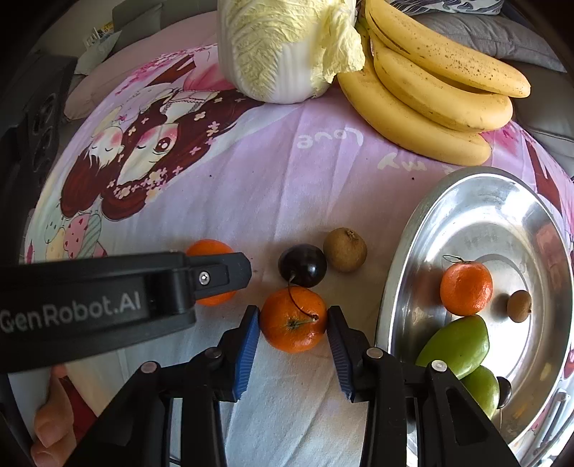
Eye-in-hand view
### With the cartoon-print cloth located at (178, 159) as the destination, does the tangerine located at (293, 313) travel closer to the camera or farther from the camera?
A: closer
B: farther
B

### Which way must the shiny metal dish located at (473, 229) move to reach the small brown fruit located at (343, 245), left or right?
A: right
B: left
B

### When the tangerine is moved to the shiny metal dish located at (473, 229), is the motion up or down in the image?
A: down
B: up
B

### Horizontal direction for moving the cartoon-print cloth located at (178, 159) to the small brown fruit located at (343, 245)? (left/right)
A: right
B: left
A

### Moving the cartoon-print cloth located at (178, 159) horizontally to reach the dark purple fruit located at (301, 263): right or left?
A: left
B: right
B

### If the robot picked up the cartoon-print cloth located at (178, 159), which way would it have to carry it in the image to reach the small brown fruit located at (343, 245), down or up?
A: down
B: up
A

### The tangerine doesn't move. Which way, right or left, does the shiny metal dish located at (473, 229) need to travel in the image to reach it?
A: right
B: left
B

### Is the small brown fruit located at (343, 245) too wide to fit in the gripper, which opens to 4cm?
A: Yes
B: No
B

